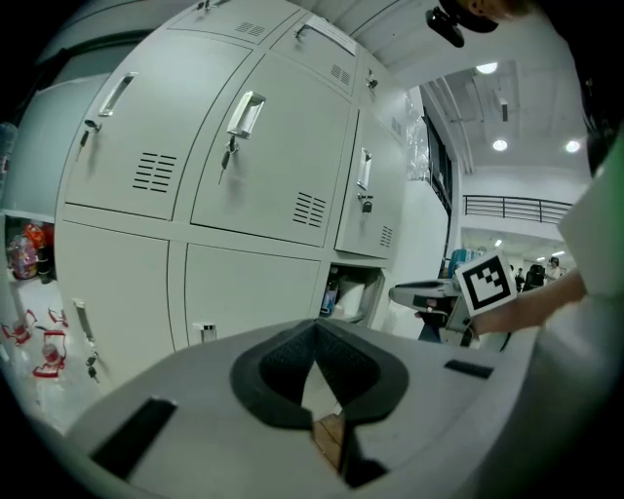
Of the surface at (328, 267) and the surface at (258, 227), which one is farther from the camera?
The surface at (328, 267)
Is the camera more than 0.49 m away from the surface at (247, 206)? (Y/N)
N
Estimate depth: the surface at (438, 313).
0.174 m
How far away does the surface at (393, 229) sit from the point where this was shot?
0.471 m
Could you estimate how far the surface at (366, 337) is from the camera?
0.079 m
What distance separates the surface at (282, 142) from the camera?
0.244 m
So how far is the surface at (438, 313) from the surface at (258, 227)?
0.328 m
